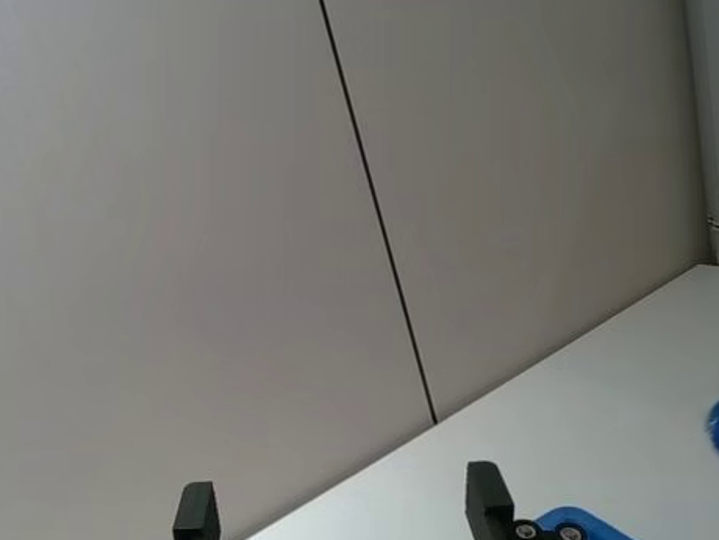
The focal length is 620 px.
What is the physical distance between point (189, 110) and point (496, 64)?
0.988 ft

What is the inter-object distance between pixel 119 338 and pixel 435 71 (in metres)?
0.355

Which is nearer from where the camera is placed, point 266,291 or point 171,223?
point 171,223

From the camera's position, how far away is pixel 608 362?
0.633m

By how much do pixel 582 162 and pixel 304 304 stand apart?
1.149 feet

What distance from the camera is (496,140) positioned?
60.7 cm

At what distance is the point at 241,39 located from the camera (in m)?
0.468

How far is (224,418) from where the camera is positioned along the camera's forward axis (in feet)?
1.624

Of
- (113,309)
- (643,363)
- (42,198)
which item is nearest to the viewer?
(42,198)

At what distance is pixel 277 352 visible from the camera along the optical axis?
1.684ft

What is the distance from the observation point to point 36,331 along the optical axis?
0.414 m

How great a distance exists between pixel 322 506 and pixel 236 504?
0.074 m

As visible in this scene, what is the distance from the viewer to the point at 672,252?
0.771 meters

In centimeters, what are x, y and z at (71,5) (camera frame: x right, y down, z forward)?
(-19.4, -17.8, 40.4)

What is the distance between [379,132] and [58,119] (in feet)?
0.847

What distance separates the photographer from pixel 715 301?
27.45 inches

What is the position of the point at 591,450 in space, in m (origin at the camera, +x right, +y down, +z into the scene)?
(0.190, 0.148, 0.514)

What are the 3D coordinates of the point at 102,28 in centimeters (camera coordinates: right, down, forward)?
(-17.7, -16.6, 41.6)

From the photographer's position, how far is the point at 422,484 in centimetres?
52.1

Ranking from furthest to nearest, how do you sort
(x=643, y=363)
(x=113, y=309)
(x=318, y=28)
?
(x=643, y=363)
(x=318, y=28)
(x=113, y=309)

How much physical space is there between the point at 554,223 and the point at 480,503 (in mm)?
539

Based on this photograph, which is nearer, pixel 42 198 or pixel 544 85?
pixel 42 198
